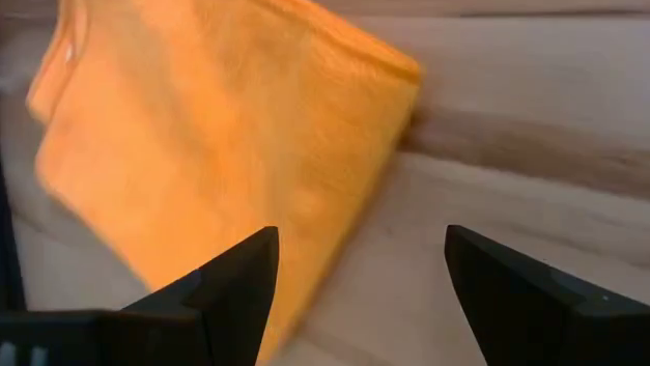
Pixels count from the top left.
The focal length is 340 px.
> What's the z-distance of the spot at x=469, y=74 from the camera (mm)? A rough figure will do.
102 millimetres.
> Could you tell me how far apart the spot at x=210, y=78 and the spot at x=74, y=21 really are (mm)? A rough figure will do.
116 millimetres.
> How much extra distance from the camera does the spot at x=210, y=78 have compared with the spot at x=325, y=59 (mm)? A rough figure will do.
32 millimetres.
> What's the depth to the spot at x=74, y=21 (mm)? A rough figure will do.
199 millimetres.
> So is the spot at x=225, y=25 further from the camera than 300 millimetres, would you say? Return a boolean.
False
